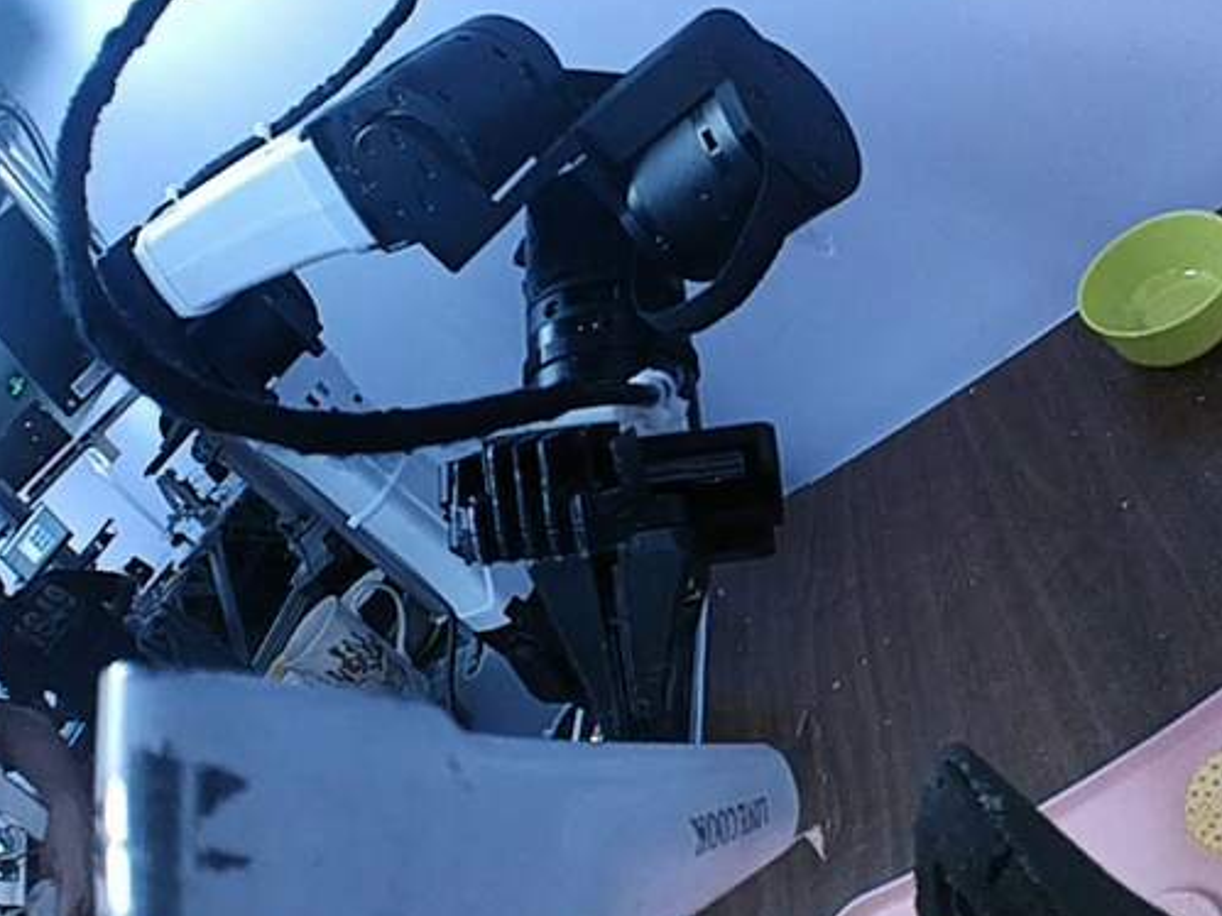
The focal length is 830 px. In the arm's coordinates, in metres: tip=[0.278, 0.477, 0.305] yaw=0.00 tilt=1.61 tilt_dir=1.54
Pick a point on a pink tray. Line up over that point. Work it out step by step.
Pink tray: pixel (1117, 811)
Spot straight below the gripper: (729, 844)
Gap right in the picture ~ 0.031 m
Gap up in the picture ~ 0.123 m
Picture right, in the arm's axes = (cos(yaw), sin(yaw)) = (cos(0.00), sin(0.00)) = (1.000, 0.000)
Picture up, in the arm's axes = (-sin(yaw), cos(yaw)) = (0.000, 1.000)
Move = gap right * picture right + gap up * picture up = 0.031 * (1.000, 0.000) + 0.123 * (0.000, 1.000) = (0.031, 0.123) m
Goal = tip + move = (0.278, 0.477) + (0.031, 0.123) = (0.309, 0.600) m
Length of the move = sqrt(0.031**2 + 0.123**2) = 0.127 m
Lined up before the move (within 0.02 m)? 0.127 >= 0.02, so no
